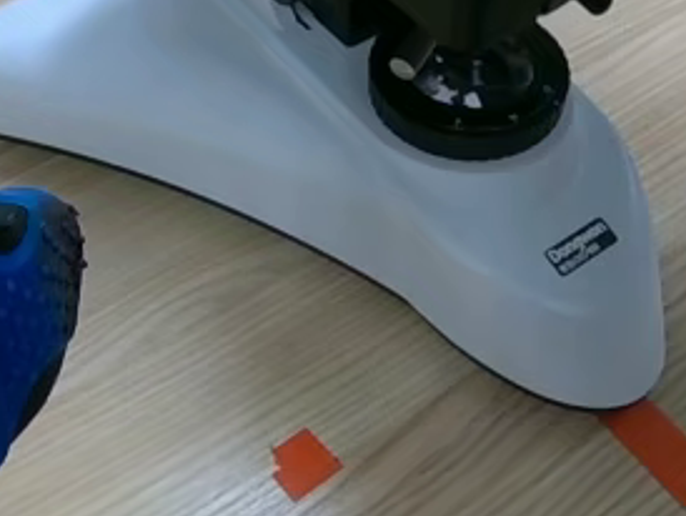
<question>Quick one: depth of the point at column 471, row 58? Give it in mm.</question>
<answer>Its depth is about 298 millimetres.</answer>
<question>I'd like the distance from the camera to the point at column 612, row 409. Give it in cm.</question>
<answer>Somewhere near 34 centimetres.</answer>
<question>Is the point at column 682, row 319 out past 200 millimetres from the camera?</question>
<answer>yes</answer>
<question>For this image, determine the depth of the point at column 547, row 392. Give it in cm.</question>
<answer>It's roughly 32 centimetres from the lens.</answer>
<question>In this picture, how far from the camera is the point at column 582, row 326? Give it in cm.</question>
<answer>About 30 centimetres from the camera.</answer>
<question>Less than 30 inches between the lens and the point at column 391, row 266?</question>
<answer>yes</answer>
